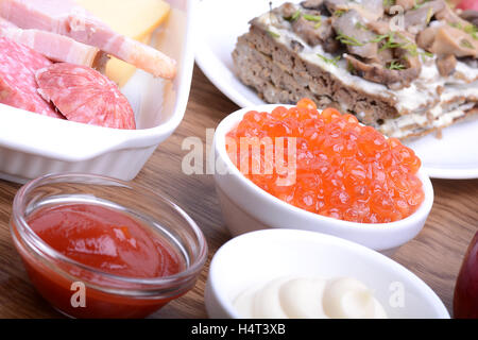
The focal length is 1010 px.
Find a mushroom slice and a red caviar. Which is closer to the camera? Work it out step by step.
Mushroom slice: pixel (387, 72), depth ≈ 56.0 cm
Red caviar: pixel (334, 165), depth ≈ 43.6 cm
Comparison: 43.6 < 56.0
Closer: red caviar
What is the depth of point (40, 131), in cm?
40.3
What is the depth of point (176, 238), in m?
0.40
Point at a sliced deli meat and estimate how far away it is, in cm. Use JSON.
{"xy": [85, 96], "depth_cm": 44.4}
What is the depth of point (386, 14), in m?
0.63
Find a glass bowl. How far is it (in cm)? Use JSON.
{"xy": [96, 281], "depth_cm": 35.8}
